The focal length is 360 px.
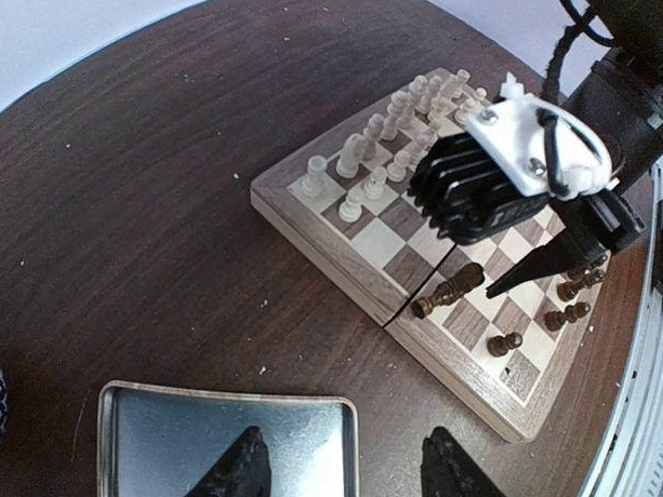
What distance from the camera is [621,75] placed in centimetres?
11.8

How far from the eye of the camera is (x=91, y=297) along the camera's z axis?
22.9 cm

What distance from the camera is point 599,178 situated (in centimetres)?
10.5

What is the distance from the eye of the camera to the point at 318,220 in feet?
0.858

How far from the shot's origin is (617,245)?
12.9 centimetres

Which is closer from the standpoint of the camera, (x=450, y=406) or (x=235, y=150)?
(x=450, y=406)

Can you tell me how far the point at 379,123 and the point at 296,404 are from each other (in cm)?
21.0

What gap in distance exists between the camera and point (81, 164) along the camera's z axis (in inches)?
10.82

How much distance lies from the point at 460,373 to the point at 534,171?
166 mm

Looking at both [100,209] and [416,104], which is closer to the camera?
[100,209]

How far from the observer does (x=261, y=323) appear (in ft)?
0.808

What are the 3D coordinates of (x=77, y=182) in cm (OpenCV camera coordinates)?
(-22.5, -6.0, 26.7)

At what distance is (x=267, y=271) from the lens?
26.4cm

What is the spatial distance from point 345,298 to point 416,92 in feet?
0.599

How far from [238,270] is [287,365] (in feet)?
0.253

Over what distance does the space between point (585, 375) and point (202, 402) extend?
1.077 ft

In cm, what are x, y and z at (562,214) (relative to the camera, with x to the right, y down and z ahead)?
(10.9, -1.7, 14.8)

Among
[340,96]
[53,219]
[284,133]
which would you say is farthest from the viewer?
[340,96]

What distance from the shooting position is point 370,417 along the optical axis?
0.230 meters

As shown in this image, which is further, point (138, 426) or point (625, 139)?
point (138, 426)

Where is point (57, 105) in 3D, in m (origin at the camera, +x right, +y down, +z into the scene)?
(-0.299, -0.157, 0.300)

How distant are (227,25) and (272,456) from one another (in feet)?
1.551

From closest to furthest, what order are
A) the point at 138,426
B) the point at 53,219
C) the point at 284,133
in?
the point at 138,426, the point at 53,219, the point at 284,133
